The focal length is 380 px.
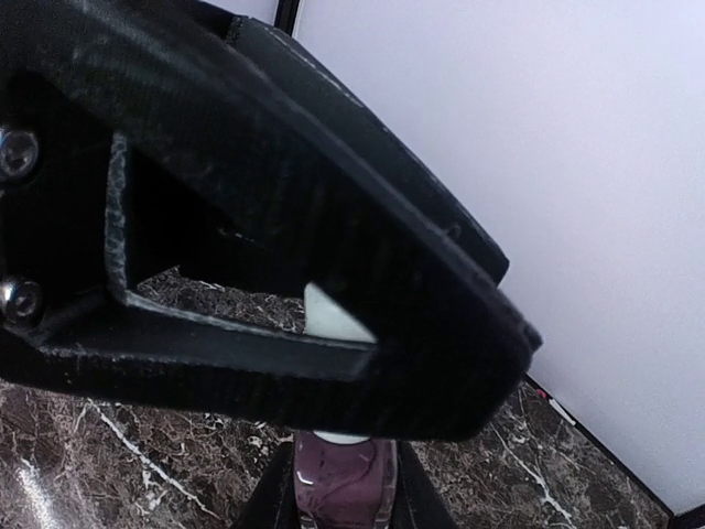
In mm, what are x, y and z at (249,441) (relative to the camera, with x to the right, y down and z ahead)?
(-103, 197, 383)

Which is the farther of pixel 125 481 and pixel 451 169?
pixel 451 169

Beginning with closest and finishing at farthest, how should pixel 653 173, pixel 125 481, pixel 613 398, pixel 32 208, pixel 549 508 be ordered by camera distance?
1. pixel 32 208
2. pixel 125 481
3. pixel 653 173
4. pixel 549 508
5. pixel 613 398

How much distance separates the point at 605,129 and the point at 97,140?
0.52m

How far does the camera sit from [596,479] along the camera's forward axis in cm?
42.7

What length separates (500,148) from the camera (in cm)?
48.7

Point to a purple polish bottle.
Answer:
(340, 479)

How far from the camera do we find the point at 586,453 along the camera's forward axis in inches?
18.06

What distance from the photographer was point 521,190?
1.599 feet

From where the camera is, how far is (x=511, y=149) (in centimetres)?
47.5

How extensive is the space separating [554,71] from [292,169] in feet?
1.68

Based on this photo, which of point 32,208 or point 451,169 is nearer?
point 32,208

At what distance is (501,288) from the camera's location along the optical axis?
1.846 ft

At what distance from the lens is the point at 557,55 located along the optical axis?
1.242ft

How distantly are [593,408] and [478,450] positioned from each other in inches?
9.54

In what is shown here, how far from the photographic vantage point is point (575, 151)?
41.3 centimetres

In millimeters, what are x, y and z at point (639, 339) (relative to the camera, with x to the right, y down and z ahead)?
(428, 107, 420)

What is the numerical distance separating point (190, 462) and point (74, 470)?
134 mm
